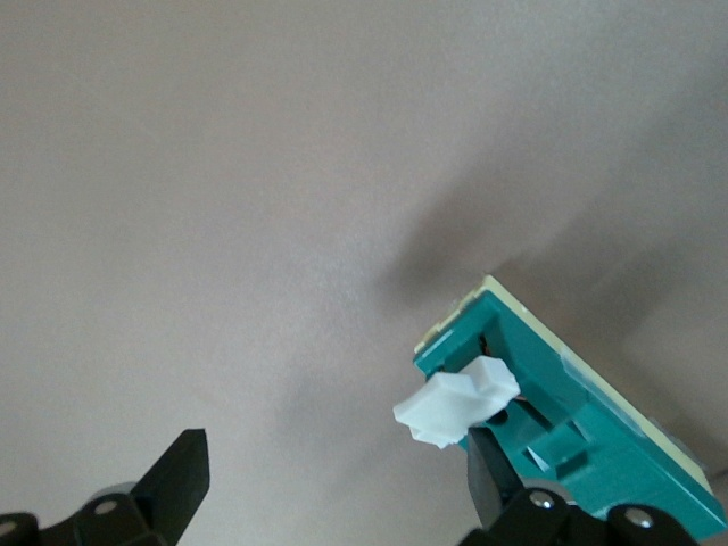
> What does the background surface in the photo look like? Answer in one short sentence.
It is a plain, pale grey surface with soft shadows on it.
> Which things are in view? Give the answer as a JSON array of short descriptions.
["teal object with a cream edge", "white faceted piece attached to the teal object", "black gripper fingers"]
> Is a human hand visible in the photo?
No, none is visible.
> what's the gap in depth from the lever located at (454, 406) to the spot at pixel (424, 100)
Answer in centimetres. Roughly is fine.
approximately 3 cm
